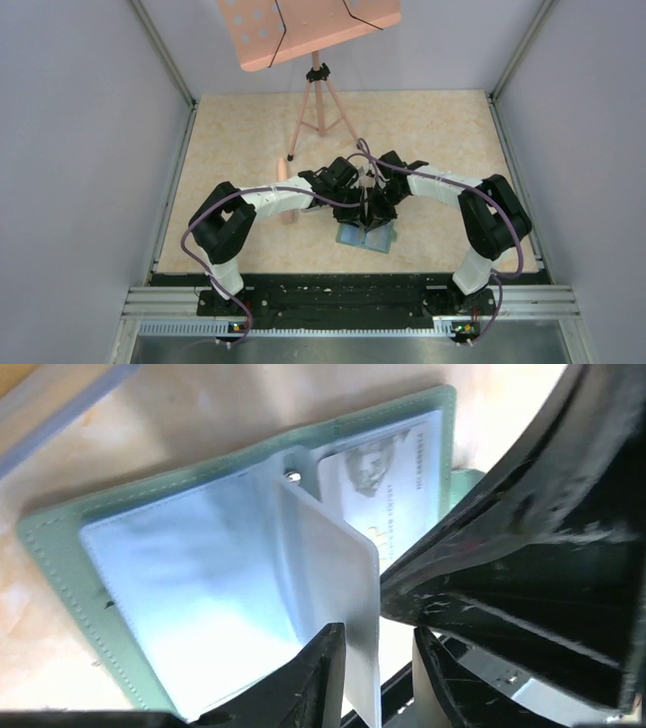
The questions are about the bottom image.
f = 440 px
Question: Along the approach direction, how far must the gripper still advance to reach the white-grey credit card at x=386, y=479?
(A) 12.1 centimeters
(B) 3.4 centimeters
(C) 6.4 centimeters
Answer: C

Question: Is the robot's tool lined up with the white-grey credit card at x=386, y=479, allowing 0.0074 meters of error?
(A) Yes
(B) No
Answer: B

